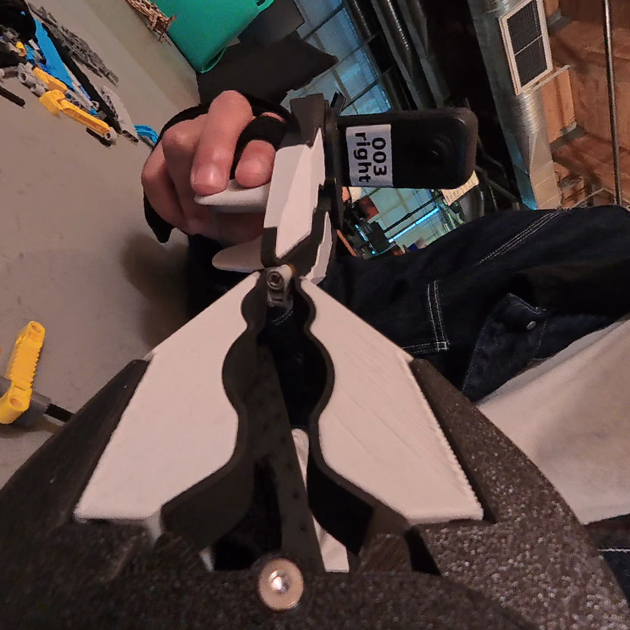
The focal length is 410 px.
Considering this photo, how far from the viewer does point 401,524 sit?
64 millimetres

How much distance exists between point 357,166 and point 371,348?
20.8 cm

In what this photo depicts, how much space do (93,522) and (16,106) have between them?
336 mm

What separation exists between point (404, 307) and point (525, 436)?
0.496 ft

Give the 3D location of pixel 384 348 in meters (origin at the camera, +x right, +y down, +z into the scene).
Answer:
(0.016, 0.008, 0.100)

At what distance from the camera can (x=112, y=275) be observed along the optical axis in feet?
0.877

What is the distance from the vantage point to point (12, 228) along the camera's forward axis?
21.1 centimetres

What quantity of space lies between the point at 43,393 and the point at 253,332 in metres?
0.129

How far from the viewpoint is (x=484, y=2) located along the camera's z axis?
11.292ft

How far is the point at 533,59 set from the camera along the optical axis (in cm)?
363.8

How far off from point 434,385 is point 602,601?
0.042 meters

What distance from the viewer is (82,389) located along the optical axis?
0.193 meters

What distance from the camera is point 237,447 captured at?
0.238ft

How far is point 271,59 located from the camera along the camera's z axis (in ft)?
3.742

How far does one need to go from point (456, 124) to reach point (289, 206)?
0.447ft

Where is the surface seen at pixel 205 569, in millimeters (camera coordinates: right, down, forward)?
(-15, 35, 55)

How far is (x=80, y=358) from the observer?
20.2 cm

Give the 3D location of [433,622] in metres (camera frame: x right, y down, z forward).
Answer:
(0.014, 0.036, 0.049)
